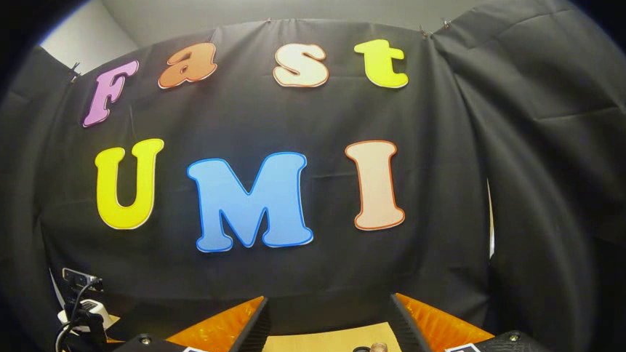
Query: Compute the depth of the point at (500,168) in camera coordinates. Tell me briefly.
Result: The point at (500,168) appears at a camera distance of 566 millimetres.
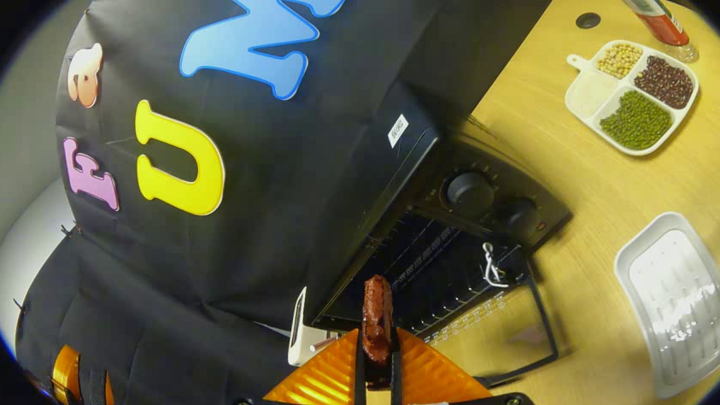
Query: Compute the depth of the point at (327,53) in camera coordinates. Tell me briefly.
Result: The point at (327,53) appears at a camera distance of 442 millimetres.
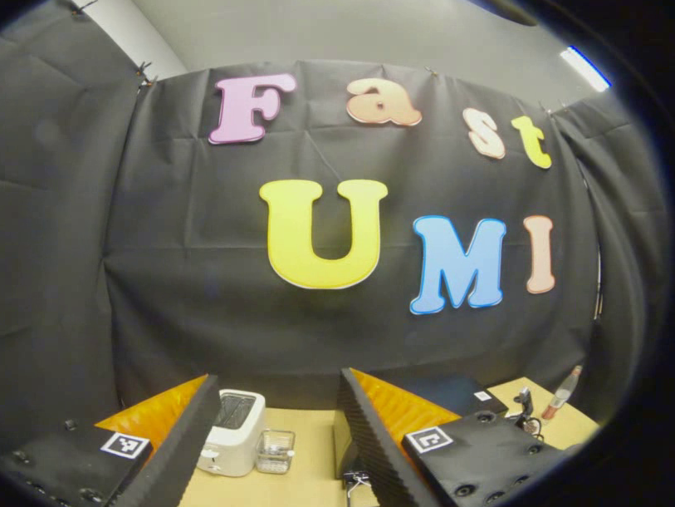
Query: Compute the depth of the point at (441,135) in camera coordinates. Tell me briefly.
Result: The point at (441,135) appears at a camera distance of 790 millimetres.
